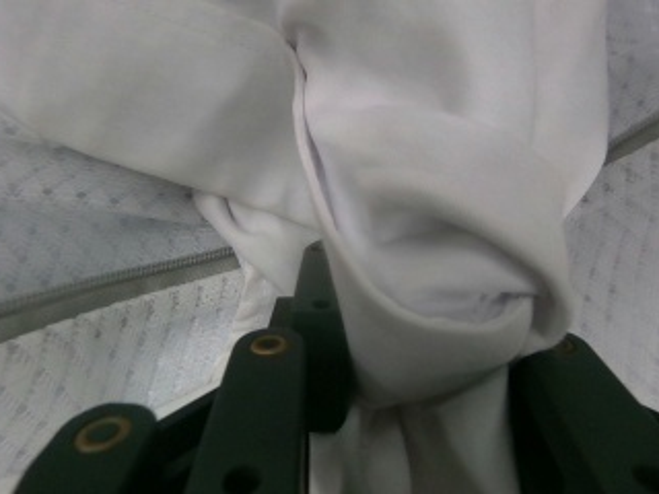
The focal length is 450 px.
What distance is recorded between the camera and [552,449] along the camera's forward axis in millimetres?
58

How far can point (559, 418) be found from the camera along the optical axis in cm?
6.0

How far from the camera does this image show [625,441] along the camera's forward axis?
5.4 centimetres

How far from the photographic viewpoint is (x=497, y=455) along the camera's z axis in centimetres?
7.0

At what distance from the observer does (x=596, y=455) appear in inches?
2.08

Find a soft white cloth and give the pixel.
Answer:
[423, 206]

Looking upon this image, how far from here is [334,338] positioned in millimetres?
81

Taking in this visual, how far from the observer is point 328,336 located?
0.081m

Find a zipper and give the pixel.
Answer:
[62,303]
